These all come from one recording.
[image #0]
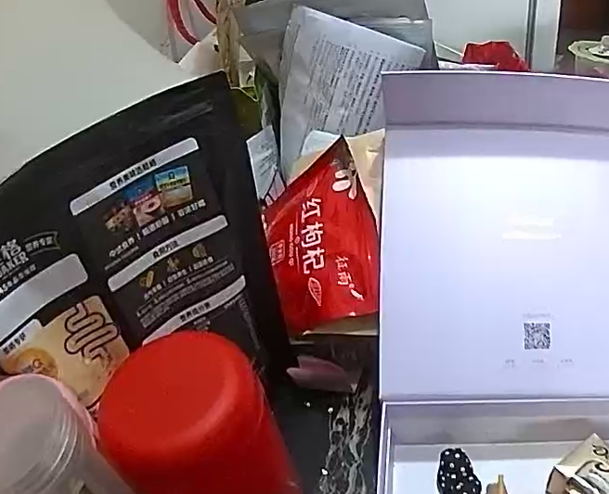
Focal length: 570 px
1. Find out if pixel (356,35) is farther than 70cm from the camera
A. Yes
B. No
B
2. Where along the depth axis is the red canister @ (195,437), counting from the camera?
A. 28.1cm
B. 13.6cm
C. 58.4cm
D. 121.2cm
A
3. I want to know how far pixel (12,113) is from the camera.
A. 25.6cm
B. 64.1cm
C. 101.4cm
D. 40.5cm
D
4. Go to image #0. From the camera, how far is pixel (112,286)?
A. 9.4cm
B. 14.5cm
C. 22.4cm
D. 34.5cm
D
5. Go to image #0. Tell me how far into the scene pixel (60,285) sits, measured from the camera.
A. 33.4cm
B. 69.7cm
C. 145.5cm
A
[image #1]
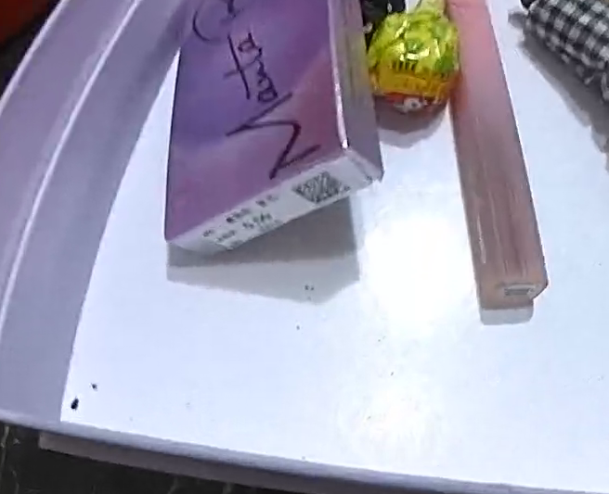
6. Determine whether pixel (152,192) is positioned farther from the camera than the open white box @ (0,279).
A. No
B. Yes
B
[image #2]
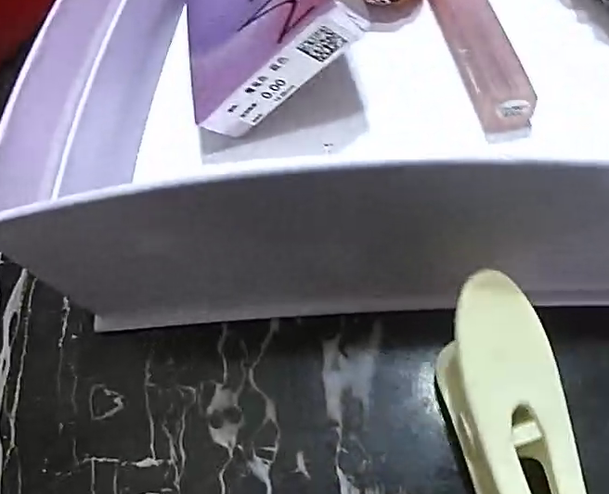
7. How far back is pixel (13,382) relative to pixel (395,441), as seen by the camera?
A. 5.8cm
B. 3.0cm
B
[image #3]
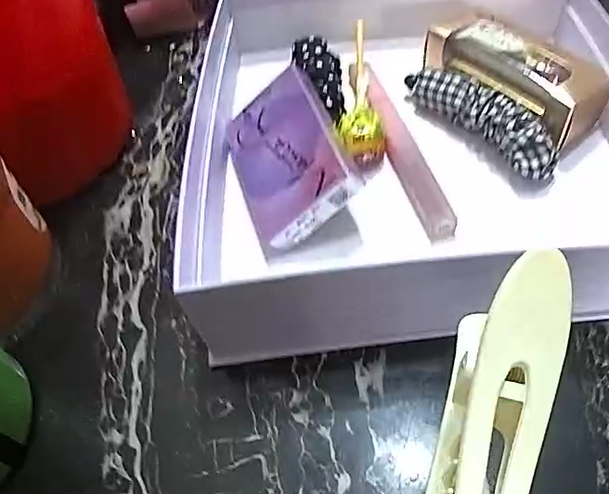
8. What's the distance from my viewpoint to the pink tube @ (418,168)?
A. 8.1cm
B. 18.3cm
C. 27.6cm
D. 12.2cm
C
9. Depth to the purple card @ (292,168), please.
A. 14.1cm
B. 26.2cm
B
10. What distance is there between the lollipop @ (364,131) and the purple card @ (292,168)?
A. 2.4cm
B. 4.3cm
B
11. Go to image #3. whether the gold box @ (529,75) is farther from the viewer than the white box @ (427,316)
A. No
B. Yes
B
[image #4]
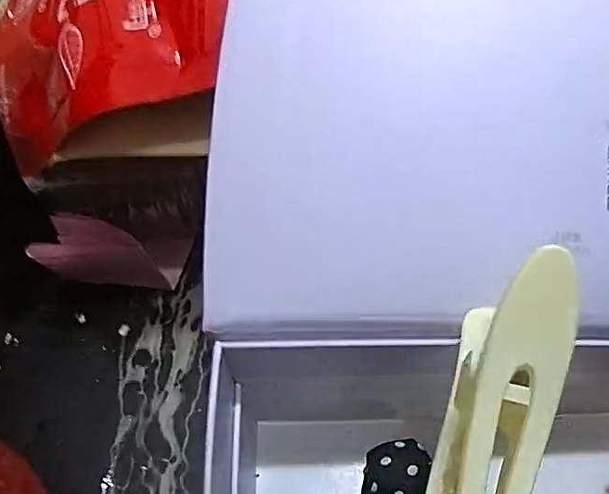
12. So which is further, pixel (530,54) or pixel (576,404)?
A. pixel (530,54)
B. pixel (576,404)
B
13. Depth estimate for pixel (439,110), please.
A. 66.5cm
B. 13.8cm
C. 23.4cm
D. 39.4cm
B
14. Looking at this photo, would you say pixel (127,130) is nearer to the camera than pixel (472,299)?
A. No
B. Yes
A
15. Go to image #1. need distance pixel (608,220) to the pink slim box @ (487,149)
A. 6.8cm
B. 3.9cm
B
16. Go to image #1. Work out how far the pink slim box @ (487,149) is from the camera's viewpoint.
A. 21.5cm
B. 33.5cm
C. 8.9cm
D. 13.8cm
D
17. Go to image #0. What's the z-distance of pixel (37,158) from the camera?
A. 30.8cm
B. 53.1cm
A
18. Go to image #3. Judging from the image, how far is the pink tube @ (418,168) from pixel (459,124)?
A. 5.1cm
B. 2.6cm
A
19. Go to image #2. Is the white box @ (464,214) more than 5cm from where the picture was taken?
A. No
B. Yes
B
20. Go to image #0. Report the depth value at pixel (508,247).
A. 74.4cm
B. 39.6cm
B
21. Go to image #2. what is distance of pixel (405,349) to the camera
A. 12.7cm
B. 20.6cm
A
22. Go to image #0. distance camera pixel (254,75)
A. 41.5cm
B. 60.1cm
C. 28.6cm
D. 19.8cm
B
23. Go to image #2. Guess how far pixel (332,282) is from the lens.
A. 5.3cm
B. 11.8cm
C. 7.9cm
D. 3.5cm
B
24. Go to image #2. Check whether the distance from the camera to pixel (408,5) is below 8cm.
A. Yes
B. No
B
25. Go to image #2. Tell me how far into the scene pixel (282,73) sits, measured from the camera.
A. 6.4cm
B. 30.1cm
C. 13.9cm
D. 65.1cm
C
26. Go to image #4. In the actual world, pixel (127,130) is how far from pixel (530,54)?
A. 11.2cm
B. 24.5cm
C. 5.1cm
A
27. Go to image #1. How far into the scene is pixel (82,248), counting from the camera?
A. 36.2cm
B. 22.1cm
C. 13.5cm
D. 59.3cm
C
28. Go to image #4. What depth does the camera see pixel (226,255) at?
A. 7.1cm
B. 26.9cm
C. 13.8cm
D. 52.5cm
C
